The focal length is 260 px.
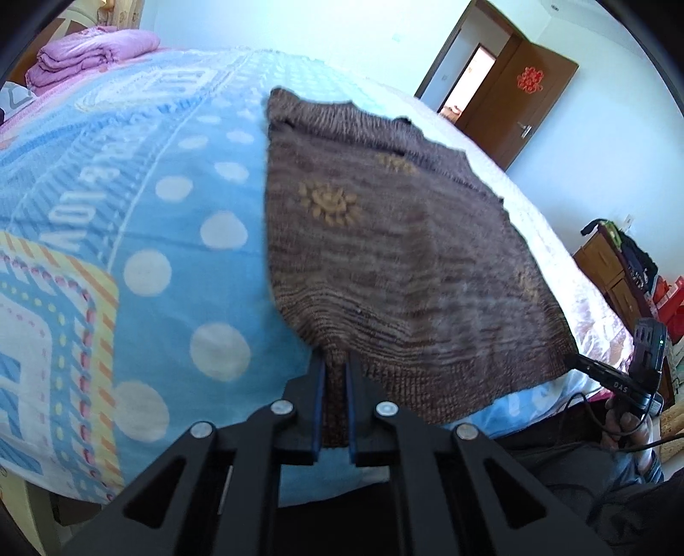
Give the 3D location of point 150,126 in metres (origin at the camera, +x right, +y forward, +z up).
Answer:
(-0.198, 0.187, 0.178)

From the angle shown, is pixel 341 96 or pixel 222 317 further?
pixel 341 96

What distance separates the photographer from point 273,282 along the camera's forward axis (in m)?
0.145

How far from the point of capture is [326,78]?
59.4 cm

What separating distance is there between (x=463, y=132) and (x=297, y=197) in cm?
313.7

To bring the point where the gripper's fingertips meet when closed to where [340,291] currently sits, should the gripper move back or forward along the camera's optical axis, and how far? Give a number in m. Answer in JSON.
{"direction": "forward", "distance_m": 0.026}

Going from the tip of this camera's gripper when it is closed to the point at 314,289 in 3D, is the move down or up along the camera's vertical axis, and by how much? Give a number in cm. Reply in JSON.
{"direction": "up", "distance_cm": 3.6}

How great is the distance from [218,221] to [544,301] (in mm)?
405

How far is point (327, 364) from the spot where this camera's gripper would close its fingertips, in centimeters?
2.2

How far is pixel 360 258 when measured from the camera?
0.180m

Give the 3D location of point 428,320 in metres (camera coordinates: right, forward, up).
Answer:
(0.066, 0.175, -0.021)

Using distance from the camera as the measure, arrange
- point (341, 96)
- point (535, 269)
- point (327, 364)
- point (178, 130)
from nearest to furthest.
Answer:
point (327, 364)
point (178, 130)
point (535, 269)
point (341, 96)

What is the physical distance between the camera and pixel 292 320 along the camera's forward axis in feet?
0.444

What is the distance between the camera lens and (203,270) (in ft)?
0.439

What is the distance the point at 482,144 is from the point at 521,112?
0.622 metres

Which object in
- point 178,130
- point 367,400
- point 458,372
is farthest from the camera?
point 178,130

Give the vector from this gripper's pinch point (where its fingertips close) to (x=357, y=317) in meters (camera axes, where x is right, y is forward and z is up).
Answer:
(0.014, 0.020, 0.020)

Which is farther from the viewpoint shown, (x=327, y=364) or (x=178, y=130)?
(x=178, y=130)

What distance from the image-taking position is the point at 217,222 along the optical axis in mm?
153

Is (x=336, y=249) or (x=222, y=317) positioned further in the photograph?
(x=336, y=249)

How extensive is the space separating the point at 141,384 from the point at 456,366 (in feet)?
0.643

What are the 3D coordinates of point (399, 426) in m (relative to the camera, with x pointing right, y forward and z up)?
(0.018, 0.066, -0.038)

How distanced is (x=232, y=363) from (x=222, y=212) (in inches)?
3.94

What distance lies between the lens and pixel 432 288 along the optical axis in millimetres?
187

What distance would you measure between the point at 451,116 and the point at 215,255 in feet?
17.213

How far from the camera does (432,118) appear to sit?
2.668 feet

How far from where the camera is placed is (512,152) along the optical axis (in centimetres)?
181.1
